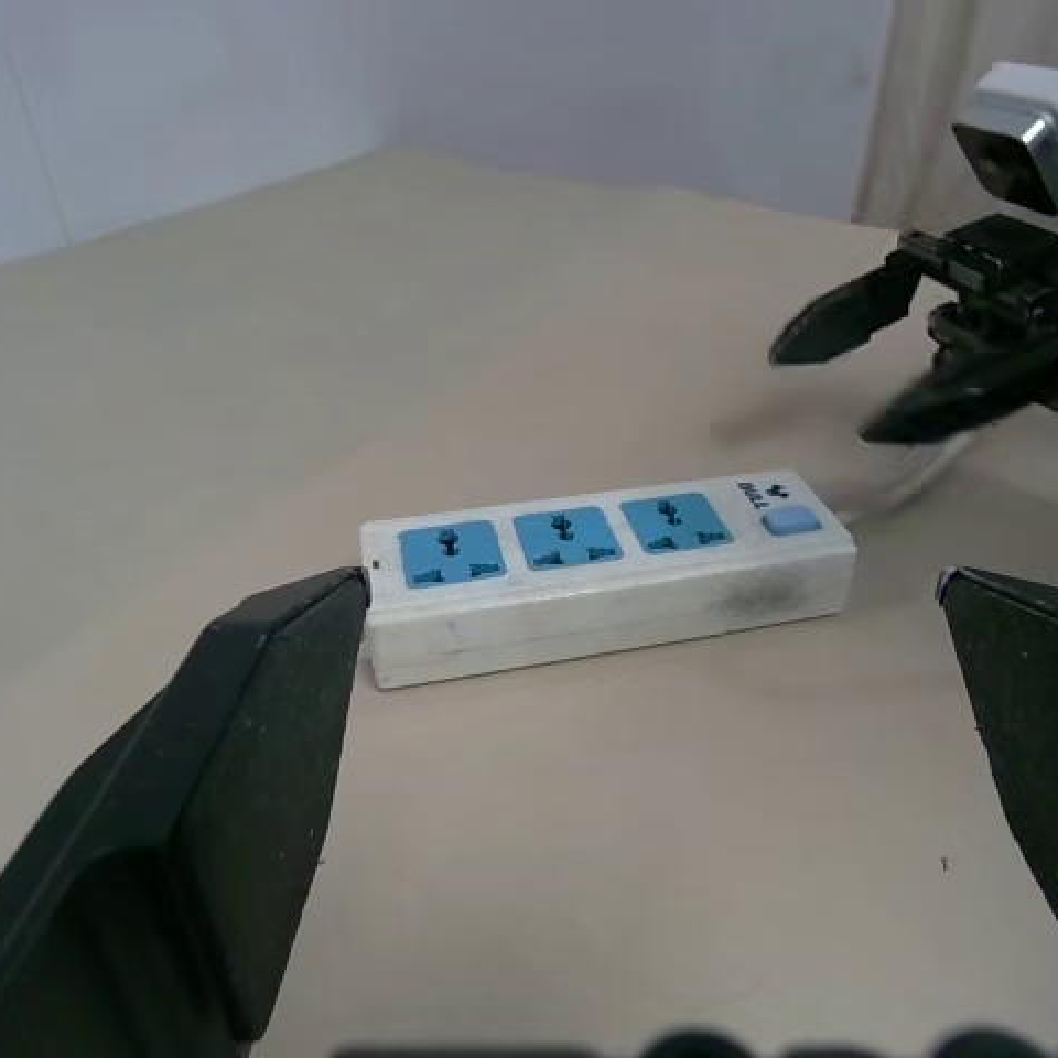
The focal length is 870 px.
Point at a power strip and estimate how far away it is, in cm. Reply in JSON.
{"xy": [512, 585], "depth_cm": 28.8}
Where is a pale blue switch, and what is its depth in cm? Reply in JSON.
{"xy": [785, 519], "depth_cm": 31.6}
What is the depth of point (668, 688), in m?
0.296
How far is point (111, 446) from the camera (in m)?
0.414
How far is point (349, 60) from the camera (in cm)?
84.0
